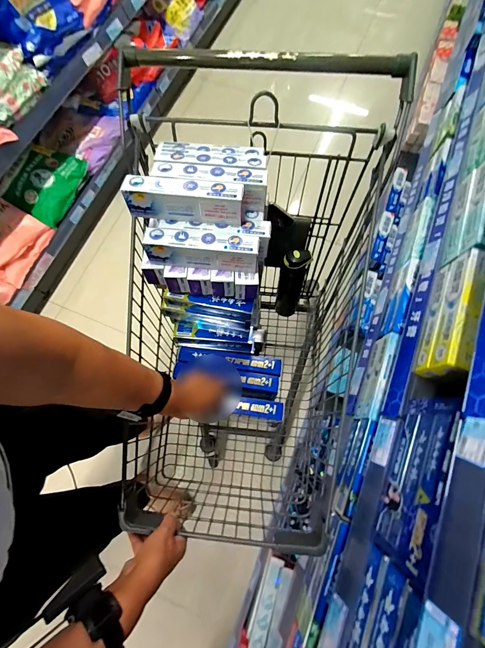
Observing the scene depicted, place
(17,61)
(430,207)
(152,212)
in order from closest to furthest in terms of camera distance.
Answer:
(152,212)
(430,207)
(17,61)

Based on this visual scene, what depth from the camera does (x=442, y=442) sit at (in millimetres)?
406

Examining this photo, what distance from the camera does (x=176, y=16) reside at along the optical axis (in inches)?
52.40

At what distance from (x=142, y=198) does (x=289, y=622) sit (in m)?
0.920

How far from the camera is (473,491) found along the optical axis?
311 millimetres

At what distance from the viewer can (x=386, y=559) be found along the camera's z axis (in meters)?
0.423

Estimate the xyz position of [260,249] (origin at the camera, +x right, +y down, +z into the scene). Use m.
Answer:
(0.033, -0.135, 0.521)

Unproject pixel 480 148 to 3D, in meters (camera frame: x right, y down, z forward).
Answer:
(0.527, -0.387, 0.632)

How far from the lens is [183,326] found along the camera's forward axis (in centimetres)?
65.6

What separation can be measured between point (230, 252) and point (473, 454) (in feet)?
1.391

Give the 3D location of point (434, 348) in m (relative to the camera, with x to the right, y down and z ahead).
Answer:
(0.339, 0.042, 0.504)

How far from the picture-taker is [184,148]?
522 millimetres

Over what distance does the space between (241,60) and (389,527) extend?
800mm

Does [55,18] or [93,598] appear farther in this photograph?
[55,18]

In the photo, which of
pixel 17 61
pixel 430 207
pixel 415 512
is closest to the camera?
pixel 415 512

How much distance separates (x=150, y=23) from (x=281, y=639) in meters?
2.211

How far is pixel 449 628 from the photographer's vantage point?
0.277 m

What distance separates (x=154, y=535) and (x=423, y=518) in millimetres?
376

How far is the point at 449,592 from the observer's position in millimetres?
290

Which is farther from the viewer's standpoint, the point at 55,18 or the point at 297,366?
the point at 55,18

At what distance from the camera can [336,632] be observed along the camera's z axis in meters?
0.449

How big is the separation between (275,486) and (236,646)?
50.3cm

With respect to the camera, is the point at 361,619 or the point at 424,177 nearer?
the point at 361,619
